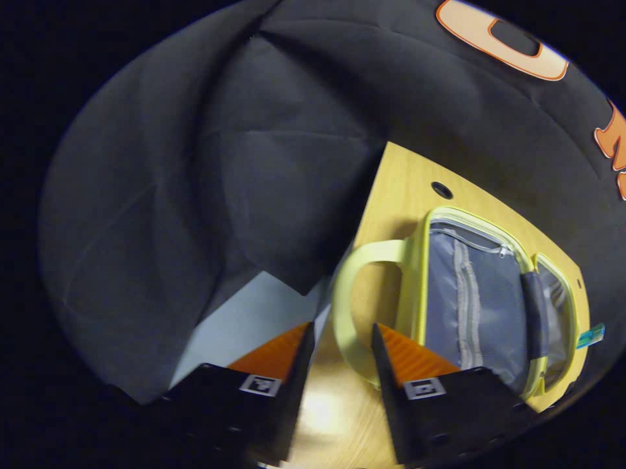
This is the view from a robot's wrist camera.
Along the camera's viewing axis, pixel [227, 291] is 86.2 centimeters out.
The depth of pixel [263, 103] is 35.5 centimeters.
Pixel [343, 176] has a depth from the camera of 53.2 centimeters.
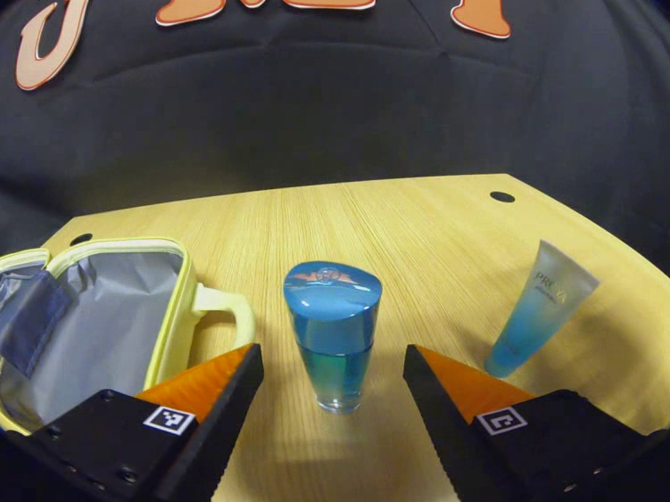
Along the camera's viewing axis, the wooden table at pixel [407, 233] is 40.1 centimeters out.
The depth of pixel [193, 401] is 8.5 centimeters.
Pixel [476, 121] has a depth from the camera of 49.5 centimeters.
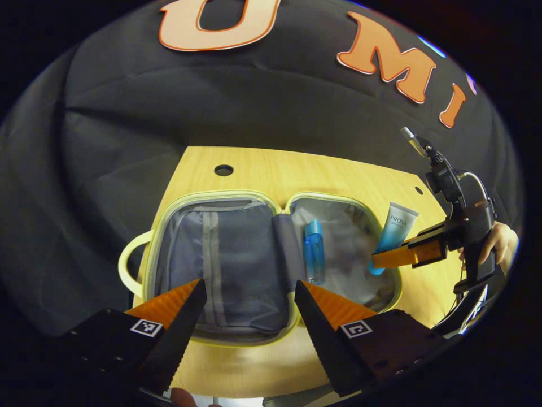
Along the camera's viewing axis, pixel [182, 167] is 51.3 centimeters out.
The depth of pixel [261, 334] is 20.5 centimeters.
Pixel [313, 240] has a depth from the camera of 36.9 centimeters.
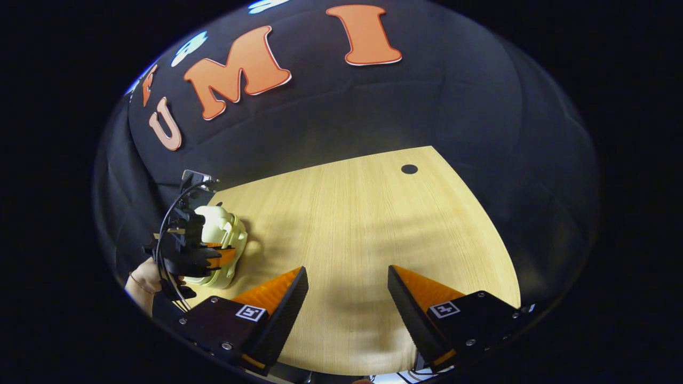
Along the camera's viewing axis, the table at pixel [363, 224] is 41.3 centimeters out.
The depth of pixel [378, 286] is 28.8 centimeters.
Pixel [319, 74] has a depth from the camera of 35.2 centimeters.
